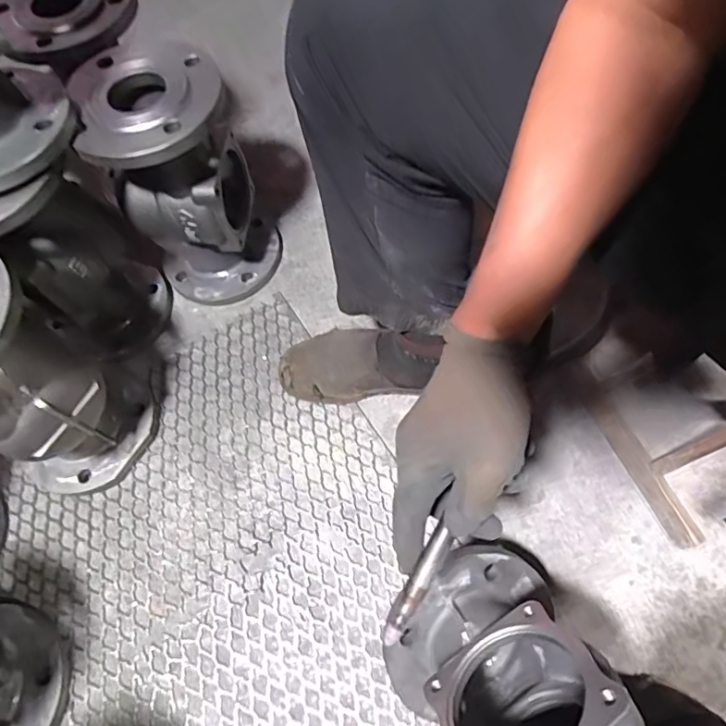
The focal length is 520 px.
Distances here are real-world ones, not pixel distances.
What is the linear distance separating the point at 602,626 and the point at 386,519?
266 millimetres

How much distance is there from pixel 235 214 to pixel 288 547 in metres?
0.512

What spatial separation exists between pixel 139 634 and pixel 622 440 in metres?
0.630

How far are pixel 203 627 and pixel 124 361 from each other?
368mm

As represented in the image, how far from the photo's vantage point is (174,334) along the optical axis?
77.5 cm

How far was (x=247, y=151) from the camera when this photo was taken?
0.906 metres

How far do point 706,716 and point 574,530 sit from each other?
202mm

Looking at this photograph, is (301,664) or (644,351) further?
(644,351)

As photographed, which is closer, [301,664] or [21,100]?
[21,100]

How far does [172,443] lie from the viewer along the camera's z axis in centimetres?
70.4

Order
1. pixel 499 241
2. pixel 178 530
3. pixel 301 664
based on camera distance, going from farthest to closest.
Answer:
pixel 178 530, pixel 301 664, pixel 499 241

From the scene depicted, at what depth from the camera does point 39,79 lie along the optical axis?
0.554 metres

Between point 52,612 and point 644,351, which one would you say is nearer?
point 52,612

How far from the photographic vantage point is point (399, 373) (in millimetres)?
634

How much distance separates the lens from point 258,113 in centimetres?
95.1

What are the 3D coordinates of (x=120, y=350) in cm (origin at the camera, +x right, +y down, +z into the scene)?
(-34.0, -1.7, 74.0)

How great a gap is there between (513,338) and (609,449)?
0.426 metres

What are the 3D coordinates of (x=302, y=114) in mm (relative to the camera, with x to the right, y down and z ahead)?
(-46, -191, 400)

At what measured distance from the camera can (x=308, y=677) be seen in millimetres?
581

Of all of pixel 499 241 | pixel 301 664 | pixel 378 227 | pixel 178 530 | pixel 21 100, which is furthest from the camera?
pixel 178 530

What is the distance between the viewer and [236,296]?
0.784 meters

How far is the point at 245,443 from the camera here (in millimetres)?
697

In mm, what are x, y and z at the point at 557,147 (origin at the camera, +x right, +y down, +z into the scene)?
(111, -124, 297)
